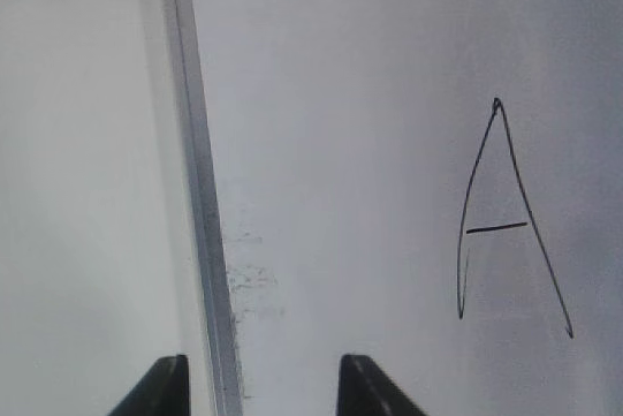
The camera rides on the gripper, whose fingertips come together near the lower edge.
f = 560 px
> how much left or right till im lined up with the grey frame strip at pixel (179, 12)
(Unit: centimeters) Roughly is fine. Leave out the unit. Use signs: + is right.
-5
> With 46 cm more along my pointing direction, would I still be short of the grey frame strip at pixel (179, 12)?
Nope
